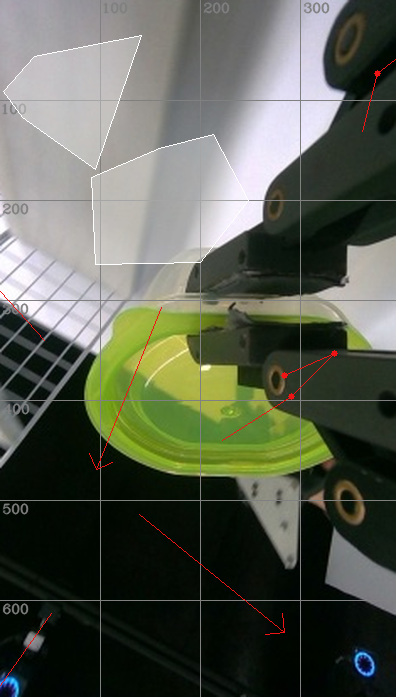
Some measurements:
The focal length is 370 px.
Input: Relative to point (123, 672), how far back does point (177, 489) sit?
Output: 25.9 centimeters
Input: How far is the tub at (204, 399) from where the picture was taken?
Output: 19.6 centimeters
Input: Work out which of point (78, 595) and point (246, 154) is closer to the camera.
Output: Point (246, 154)
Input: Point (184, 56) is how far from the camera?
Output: 20.9 centimeters
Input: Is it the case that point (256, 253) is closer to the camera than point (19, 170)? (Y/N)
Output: Y
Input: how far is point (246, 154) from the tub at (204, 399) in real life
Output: 16.4 centimeters
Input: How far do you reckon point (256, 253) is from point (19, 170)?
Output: 31.8 centimeters
